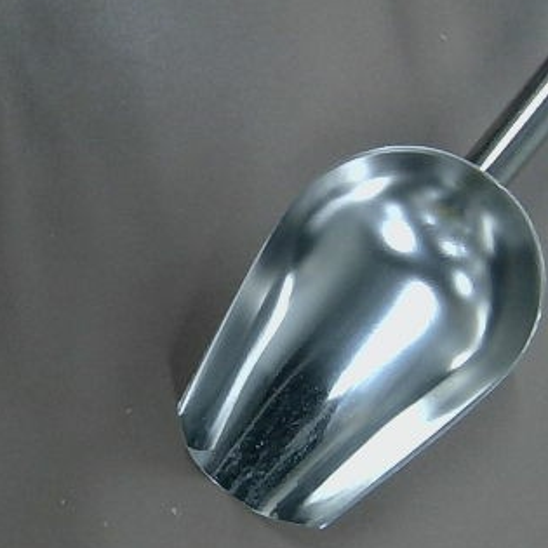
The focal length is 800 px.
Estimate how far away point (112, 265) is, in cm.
32.8
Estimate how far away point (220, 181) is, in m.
0.331
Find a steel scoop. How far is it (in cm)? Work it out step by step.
Position in the image: (369, 343)
Opposite edges: (372, 150), (531, 335)
Apparent size = sqrt((531 - 372)^2 + (335 - 150)^2) = 244 px
True size ≈ 8.8 cm
Distance from the camera = focal length * true size / apparent size = 800 * 8.8 / 244 = 28.9 cm
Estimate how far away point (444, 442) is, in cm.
31.9
